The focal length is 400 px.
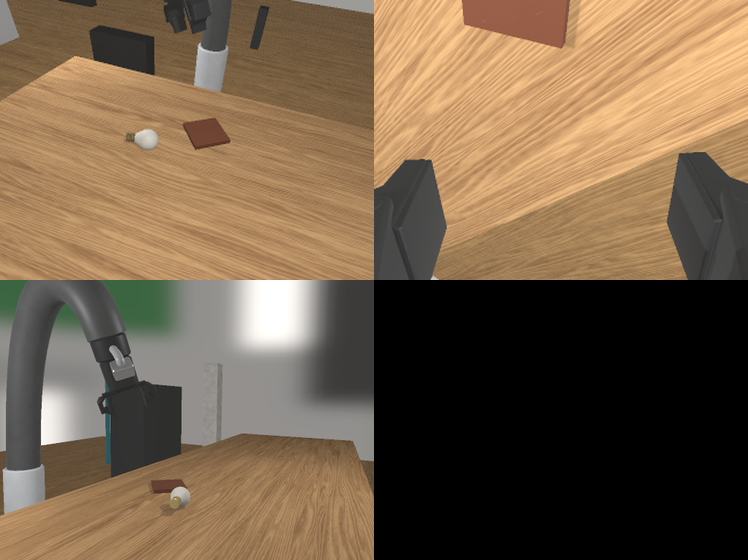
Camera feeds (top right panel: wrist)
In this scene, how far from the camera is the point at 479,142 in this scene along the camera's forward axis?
1.178ft

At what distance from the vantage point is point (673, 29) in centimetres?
24.1

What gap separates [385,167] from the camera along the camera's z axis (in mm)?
436

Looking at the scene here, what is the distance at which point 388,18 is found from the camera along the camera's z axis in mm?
301

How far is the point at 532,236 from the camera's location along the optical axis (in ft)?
5.68

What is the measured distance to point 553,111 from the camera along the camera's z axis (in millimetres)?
309

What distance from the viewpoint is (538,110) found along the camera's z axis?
31.3cm
